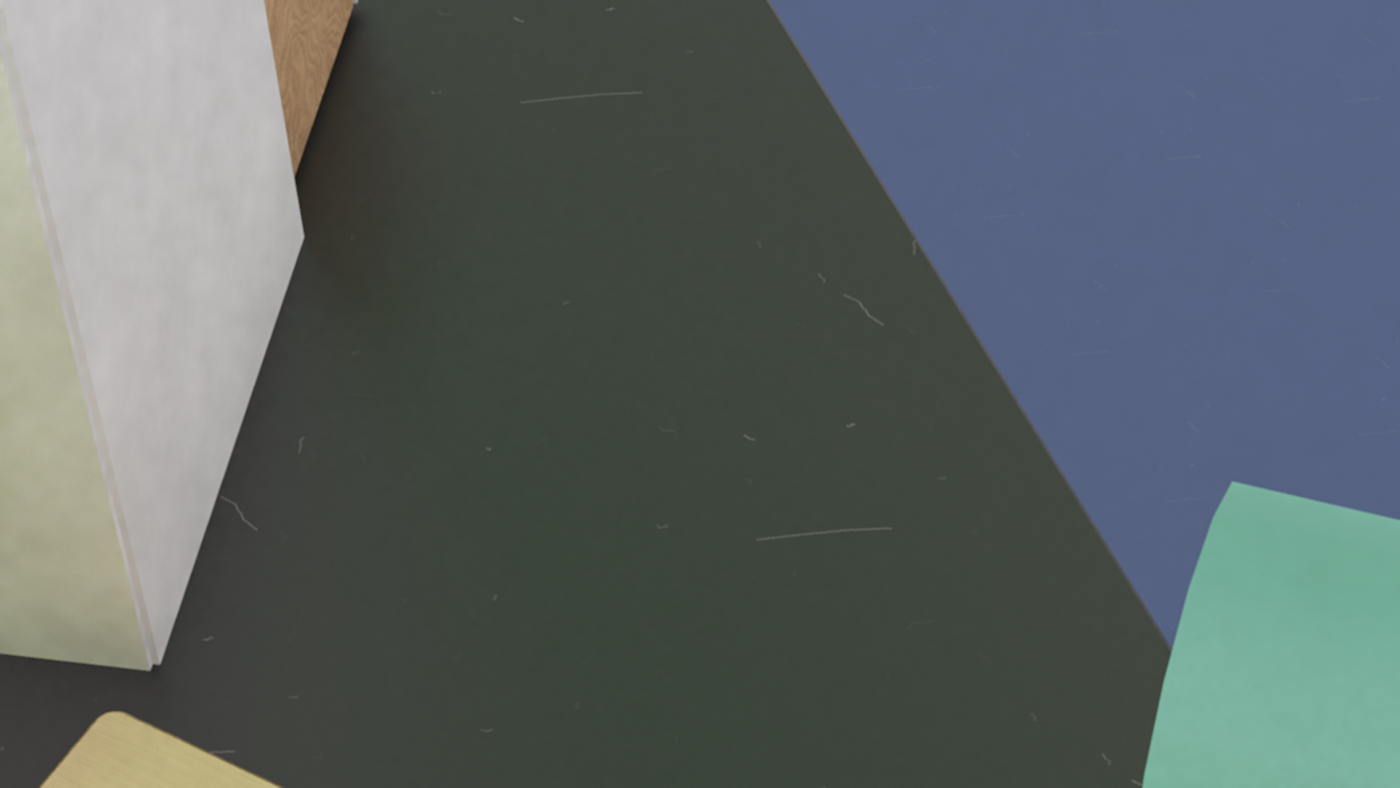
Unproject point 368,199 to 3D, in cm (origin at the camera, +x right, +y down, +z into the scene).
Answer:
(-14.8, -8.7, 172.3)

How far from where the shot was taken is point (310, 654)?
1.552 metres

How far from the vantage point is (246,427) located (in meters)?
1.635

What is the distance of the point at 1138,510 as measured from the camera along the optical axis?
2801mm

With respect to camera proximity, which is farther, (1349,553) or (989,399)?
(989,399)

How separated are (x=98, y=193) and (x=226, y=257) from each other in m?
0.181

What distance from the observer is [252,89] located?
5.252 feet

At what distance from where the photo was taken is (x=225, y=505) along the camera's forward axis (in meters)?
1.607

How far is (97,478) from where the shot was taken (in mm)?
1462

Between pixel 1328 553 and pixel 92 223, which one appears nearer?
pixel 1328 553

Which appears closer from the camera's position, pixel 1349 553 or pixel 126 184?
pixel 1349 553

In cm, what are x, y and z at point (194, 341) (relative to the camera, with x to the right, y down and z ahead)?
(-20.3, -2.1, 155.4)

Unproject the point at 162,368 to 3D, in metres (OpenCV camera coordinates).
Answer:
(-0.210, -0.010, 1.513)

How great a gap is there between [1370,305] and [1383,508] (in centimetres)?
20.1

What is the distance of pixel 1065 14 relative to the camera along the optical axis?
315.5 centimetres

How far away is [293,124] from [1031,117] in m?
1.436

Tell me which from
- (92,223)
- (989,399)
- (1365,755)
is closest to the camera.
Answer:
(1365,755)

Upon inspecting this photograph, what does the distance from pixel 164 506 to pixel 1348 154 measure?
1.679 meters

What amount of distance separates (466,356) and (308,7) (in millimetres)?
184

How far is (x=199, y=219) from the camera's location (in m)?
1.543

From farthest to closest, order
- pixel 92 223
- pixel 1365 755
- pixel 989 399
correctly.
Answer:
pixel 989 399 > pixel 92 223 > pixel 1365 755

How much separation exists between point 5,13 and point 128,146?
155 millimetres

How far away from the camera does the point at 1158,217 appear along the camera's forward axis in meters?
2.997
